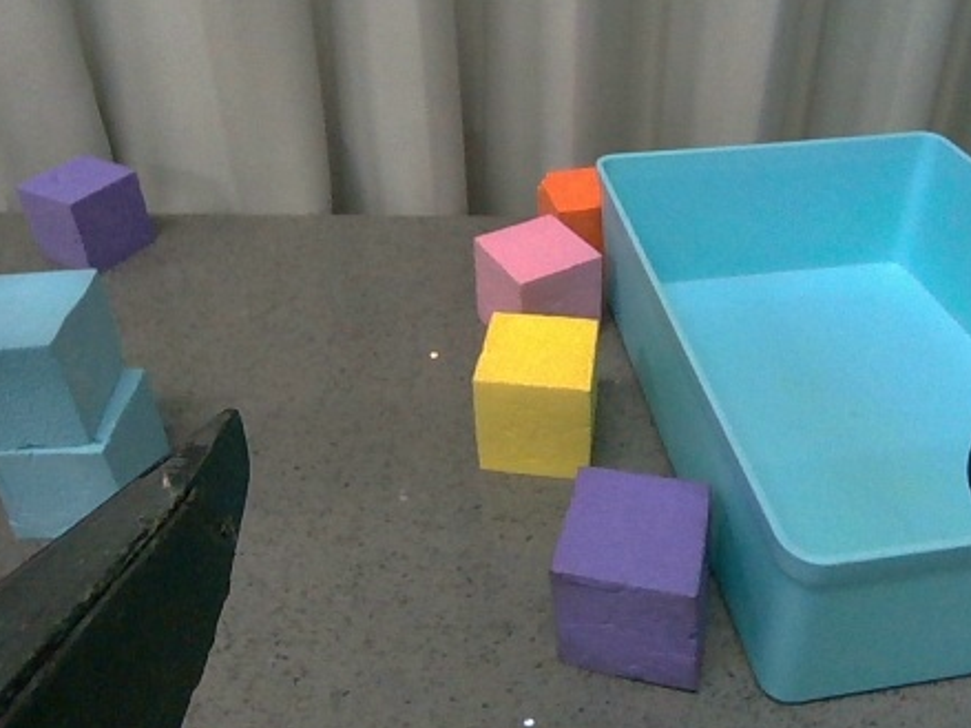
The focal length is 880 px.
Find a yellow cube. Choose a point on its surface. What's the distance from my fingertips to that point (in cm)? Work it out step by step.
Where the fingertips would meet: pixel (588, 434), depth ≈ 10.0 cm
Yellow cube: pixel (534, 379), depth ≈ 43.7 cm
Ahead = object depth − fingertip depth = 43.7 − 10.0 = 33.7 cm
Right of the fingertips ≈ 0.0 cm
Down from the fingertips ≈ 4.8 cm
Distance = √(ahead² + right² + down²) = √(33.7² + 0.0² + 4.8²) = 34.0 cm
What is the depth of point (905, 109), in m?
0.66
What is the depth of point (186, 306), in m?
0.61
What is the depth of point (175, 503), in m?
0.08
